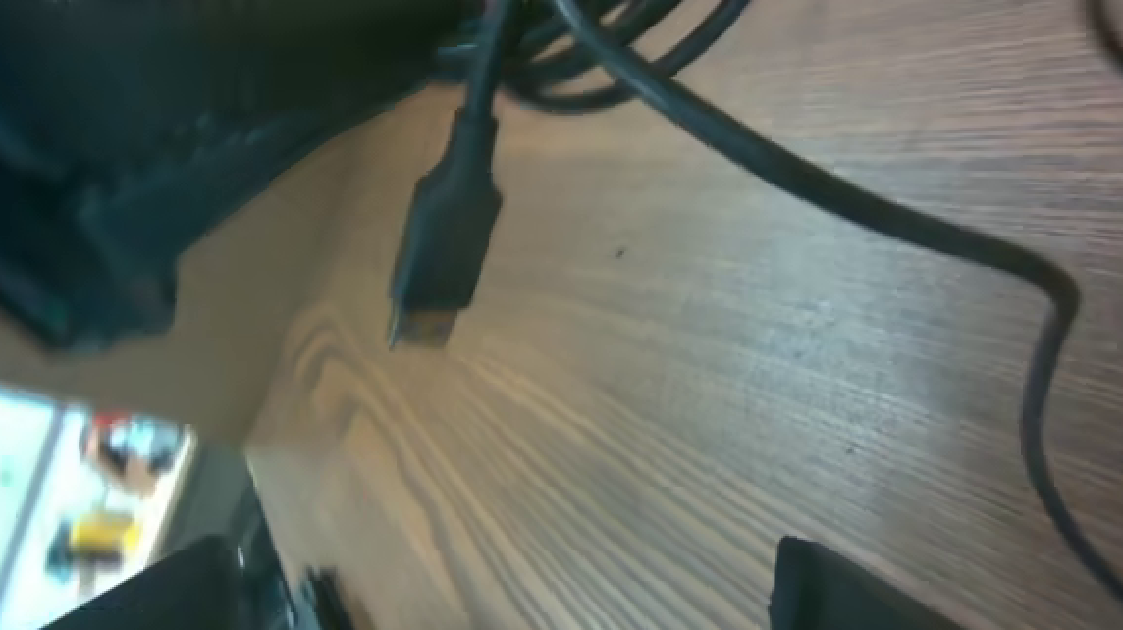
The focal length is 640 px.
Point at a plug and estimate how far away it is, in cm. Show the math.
Pixel: (456, 203)
Edge pixels: (409, 222), (488, 246)
Apparent span = √((488 − 409)² + (246 − 222)²) = 83 px
Physical span ≈ 1.6 cm
Distance from the camera = focal length × physical span / apparent span = 640 × 1.6 / 83 = 12.3 cm
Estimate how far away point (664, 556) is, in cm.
25.1
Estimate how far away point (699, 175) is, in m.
0.295
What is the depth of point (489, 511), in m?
0.355
